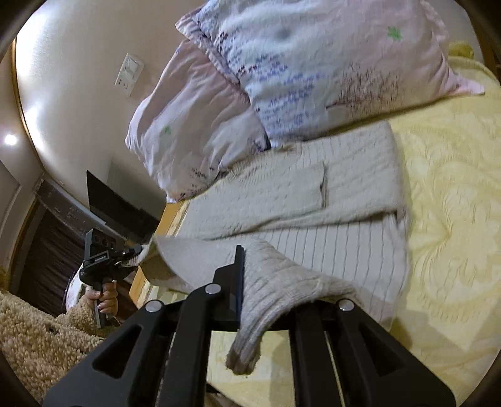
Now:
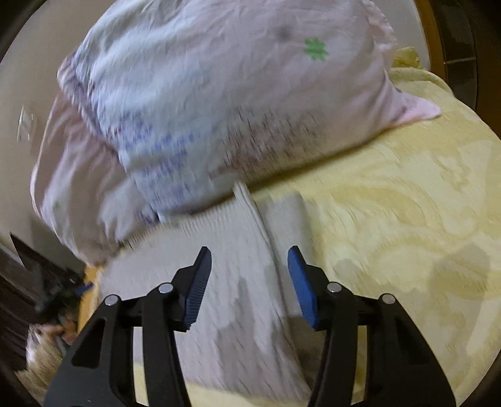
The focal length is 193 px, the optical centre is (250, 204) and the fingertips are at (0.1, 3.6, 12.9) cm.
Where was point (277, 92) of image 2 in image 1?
[374, 56]
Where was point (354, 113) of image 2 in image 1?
[422, 77]
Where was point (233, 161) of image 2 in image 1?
[344, 98]
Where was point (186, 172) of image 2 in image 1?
[309, 102]
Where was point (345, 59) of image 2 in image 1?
[413, 41]
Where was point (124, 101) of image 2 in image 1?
[263, 47]
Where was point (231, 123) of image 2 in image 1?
[346, 71]
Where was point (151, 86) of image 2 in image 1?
[287, 40]
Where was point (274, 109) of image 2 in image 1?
[373, 66]
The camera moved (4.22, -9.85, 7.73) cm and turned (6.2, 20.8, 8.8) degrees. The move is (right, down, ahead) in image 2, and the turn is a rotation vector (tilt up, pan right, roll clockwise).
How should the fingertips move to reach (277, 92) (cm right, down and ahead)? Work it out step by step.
Match in image 1: (374, 56)
Lens distortion: too large to triangulate
Estimated depth: about 14.5 cm
Right of the camera: about 2.3 cm
Down from the camera: about -9.7 cm
Offset = (right, down, depth) - fingertips = (2.3, -9.7, 14.5) - (0.1, 3.6, 12.9) = (2.2, -13.3, 1.6) cm
Would closing now pinch that exact spot? no
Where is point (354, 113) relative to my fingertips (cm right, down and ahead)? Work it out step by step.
Match in image 1: (422, 77)
Lens distortion: too large to triangulate
Estimated depth: about 15.6 cm
Right of the camera: about 10.5 cm
Down from the camera: about -9.1 cm
Offset = (right, down, depth) - fingertips = (10.5, -9.1, 15.6) - (0.1, 3.6, 12.9) = (10.4, -12.7, 2.7) cm
Would closing now pinch that exact spot? no
